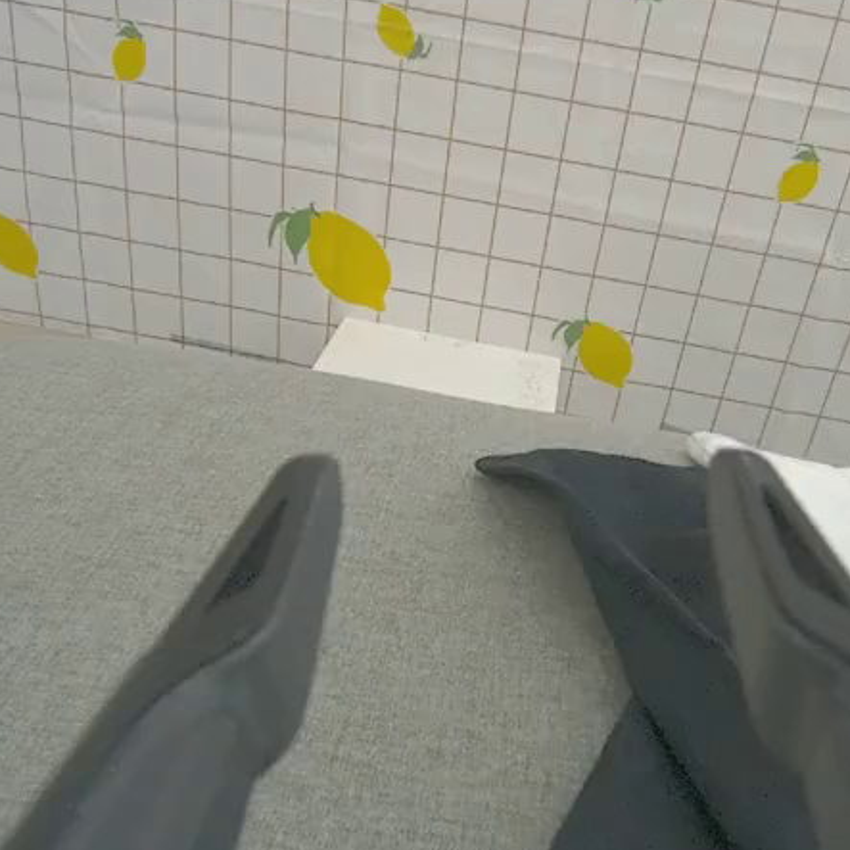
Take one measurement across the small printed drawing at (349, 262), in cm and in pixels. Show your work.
Real size ≈ 12.1 cm
Endpoints: (294, 209), (385, 297)
Size in the image = sqrt((385 - 294)^2 + (297 - 209)^2) = 127 px
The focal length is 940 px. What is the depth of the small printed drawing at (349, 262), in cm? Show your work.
Distance = focal length * real size / size in the image = 940 * 12.1 / 127 = 89.6 cm
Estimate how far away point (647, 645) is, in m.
0.271
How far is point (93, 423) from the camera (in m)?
0.361
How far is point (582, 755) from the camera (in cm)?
24.6
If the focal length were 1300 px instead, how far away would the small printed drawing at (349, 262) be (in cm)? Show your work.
Distance = focal length * real size / size in the image = 1300 * 12.1 / 127 = 123.9 cm
